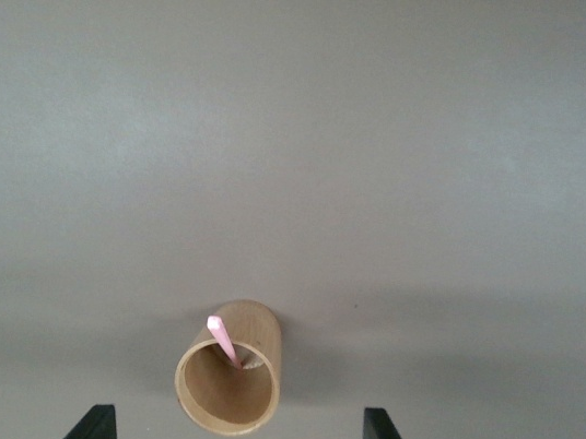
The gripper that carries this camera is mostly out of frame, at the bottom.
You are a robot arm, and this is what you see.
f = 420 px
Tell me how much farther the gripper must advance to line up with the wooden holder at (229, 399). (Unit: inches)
8.4 inches

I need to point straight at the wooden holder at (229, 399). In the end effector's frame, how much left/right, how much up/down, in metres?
0.026 metres left, 0.089 metres down

